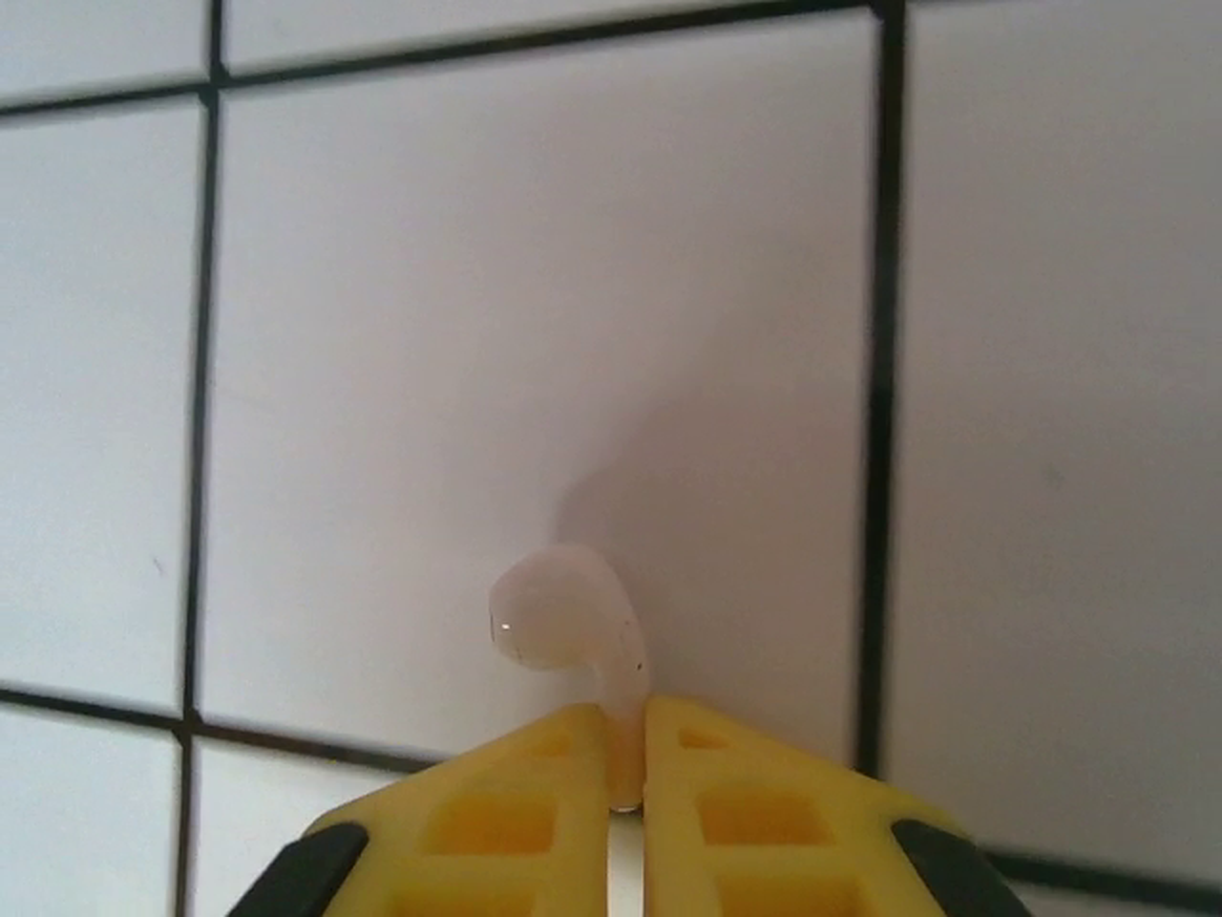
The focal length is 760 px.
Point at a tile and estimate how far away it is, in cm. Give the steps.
Pixel: (100, 211)
Endpoints: (99, 117), (99, 692)
Apparent span = 692 - 117 = 575 px
Physical span ≈ 9.3 cm
Distance = focal length · physical span / apparent span = 760 · 9.3 / 575 = 12.3 cm
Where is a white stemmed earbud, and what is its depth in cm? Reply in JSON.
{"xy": [562, 612], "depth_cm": 9.5}
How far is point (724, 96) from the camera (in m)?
0.093
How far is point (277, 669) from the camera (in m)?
0.111
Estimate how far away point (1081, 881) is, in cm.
8.1
